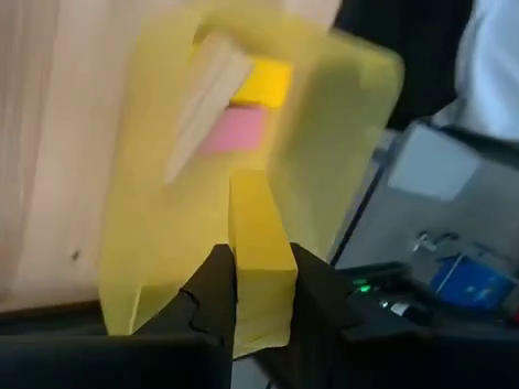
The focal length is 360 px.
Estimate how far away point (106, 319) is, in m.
0.215
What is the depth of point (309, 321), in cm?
6.7
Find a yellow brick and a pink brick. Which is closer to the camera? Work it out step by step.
Yellow brick: at (258, 265), depth ≈ 8.3 cm
Pink brick: at (233, 131), depth ≈ 20.3 cm
Comparison: 8.3 < 20.3
Closer to the camera: yellow brick
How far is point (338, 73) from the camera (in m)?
0.211
